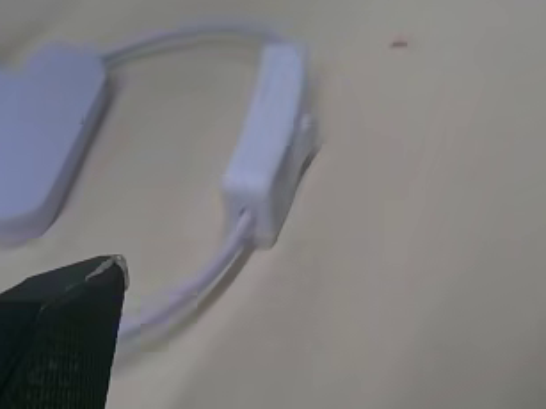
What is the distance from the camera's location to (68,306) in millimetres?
82

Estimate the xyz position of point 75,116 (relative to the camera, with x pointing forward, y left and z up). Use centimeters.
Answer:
(21.8, 6.0, 2.7)

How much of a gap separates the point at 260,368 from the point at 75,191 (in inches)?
3.39

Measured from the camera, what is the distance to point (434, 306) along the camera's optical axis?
16.9cm

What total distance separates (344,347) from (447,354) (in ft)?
0.08

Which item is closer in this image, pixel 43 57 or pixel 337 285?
pixel 337 285

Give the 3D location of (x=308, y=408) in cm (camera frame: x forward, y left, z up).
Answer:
(16.0, -0.8, -4.7)

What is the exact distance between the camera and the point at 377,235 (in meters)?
0.19

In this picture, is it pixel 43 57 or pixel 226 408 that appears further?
pixel 43 57

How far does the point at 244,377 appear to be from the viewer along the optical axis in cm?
16.7

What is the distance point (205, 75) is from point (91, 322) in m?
0.16

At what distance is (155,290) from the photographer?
189 mm

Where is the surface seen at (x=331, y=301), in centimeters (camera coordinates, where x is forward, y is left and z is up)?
(17.6, -1.5, -2.4)

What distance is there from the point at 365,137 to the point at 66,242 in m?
0.09

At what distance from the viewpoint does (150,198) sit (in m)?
0.21

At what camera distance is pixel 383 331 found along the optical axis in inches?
6.63

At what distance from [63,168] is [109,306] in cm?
12.0

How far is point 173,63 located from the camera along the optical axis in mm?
246

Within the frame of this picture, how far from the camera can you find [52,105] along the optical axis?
0.717 feet

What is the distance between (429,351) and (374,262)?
1.16 inches
